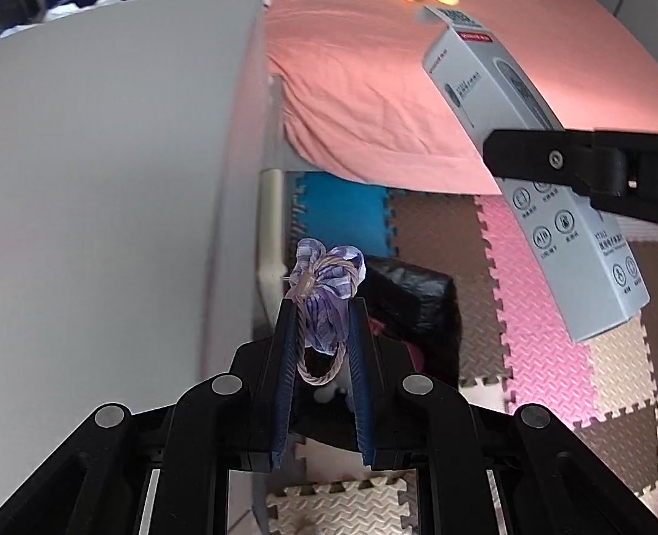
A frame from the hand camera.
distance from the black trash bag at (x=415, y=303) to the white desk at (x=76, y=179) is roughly 68.6 cm
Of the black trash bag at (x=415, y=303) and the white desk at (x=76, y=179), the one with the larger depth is the black trash bag.
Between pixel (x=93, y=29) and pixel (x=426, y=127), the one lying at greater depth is pixel (x=426, y=127).
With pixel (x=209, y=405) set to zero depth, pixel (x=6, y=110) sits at 16.0 cm.
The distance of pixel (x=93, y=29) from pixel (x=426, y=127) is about 75.8 cm.
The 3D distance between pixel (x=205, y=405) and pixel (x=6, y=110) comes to 35.4 cm.
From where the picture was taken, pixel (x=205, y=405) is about 7.1 cm away.
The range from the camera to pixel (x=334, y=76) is 74.6 cm.
